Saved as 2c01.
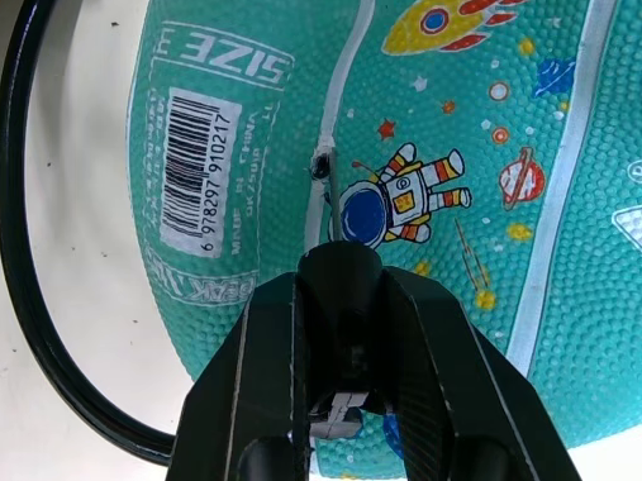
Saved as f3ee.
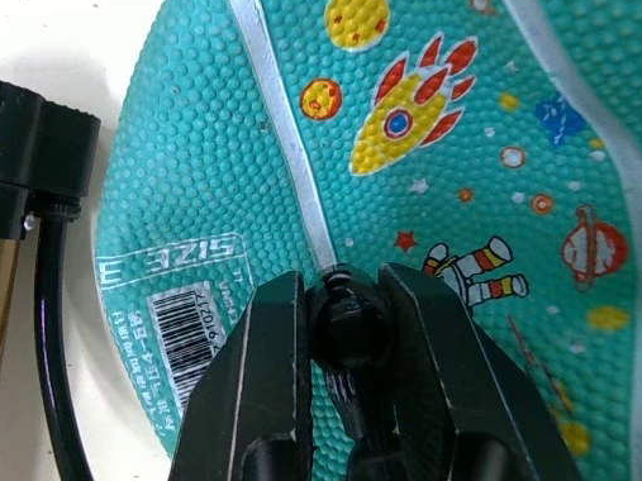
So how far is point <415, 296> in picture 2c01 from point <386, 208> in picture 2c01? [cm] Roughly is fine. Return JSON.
{"result_cm": 4}
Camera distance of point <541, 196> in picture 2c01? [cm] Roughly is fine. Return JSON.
{"result_cm": 12}
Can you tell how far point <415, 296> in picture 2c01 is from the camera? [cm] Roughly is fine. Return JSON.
{"result_cm": 8}
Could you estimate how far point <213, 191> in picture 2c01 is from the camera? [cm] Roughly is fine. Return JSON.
{"result_cm": 10}
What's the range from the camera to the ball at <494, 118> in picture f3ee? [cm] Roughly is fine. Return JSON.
{"result_cm": 10}
